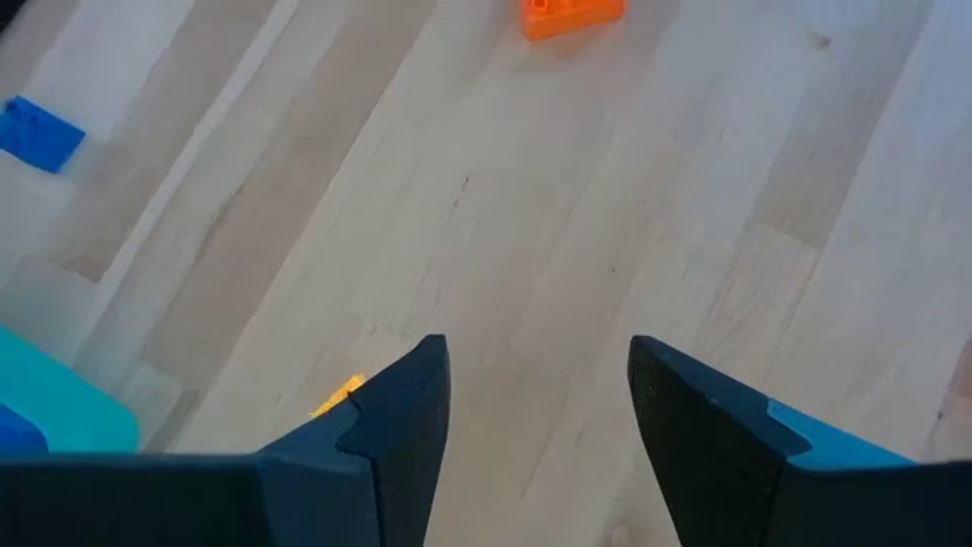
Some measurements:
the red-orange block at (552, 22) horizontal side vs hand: right
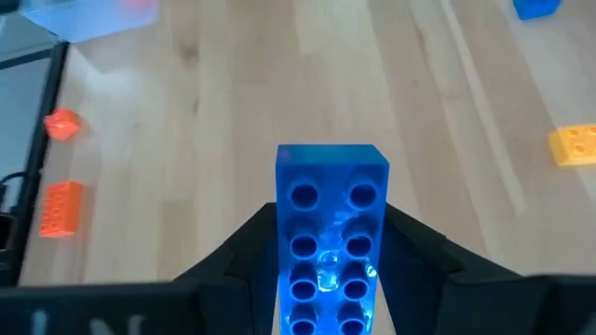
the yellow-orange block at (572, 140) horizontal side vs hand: right
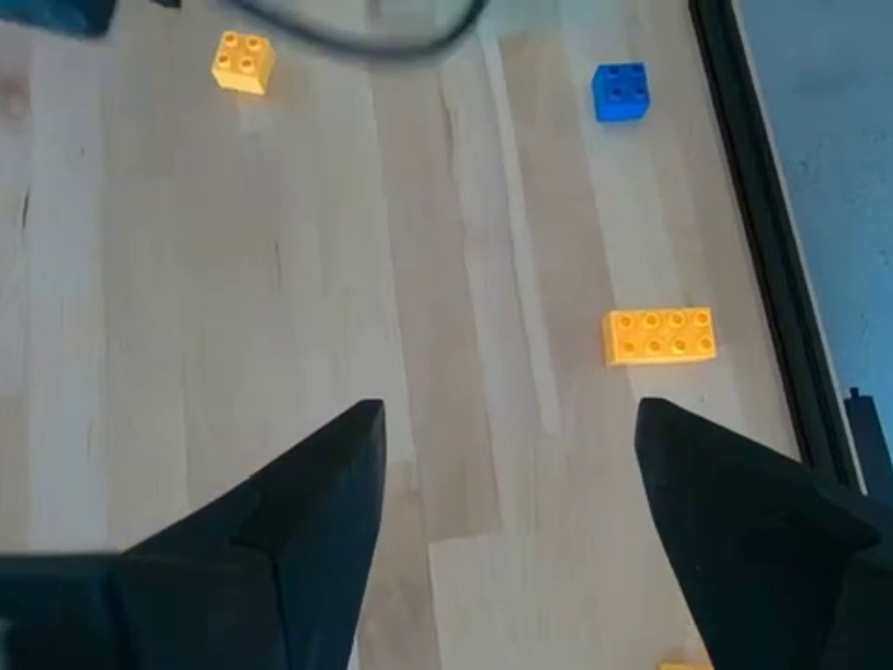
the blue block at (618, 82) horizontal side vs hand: right
